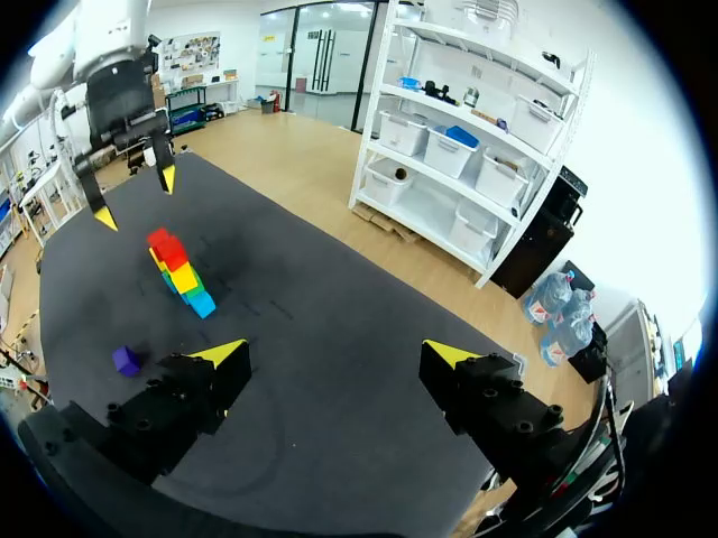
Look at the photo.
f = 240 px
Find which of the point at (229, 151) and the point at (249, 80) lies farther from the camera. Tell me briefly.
The point at (249, 80), I'd say.
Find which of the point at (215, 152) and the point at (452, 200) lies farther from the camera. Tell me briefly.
The point at (215, 152), I'd say.
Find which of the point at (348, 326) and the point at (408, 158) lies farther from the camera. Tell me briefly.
The point at (408, 158), I'd say.
